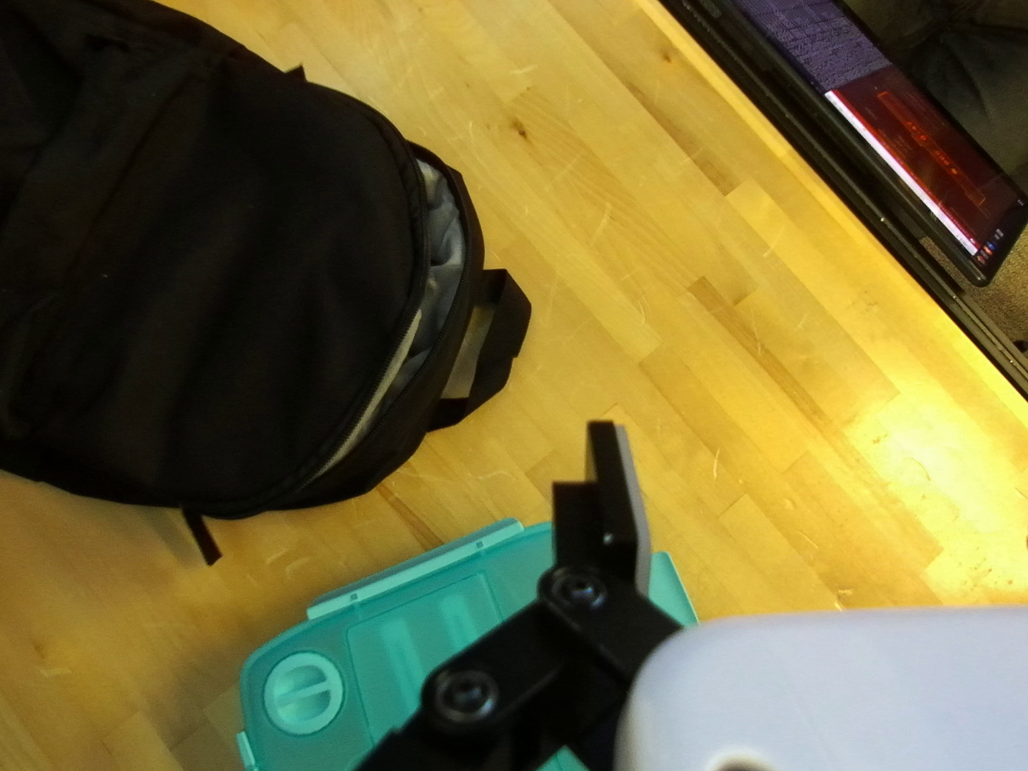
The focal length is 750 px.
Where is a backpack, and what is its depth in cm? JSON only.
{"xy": [167, 282], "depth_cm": 42.5}
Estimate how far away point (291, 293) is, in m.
0.425
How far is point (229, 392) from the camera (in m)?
0.417
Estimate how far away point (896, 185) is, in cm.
59.4
